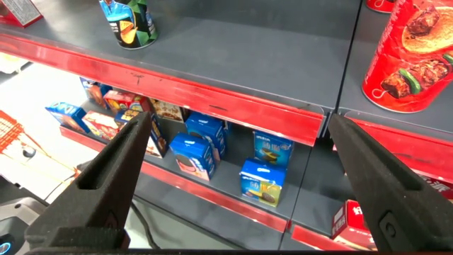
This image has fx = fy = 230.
Question: How far from the camera would you say the red shelf lip is?
Answer: Roughly 12.2 in.

Question: Give me the width of the blue boxes, please.
Answer: Roughly 3.9 in.

Question: How far off is the blue boxes from whoever took this picture?
Answer: Roughly 21.0 in.

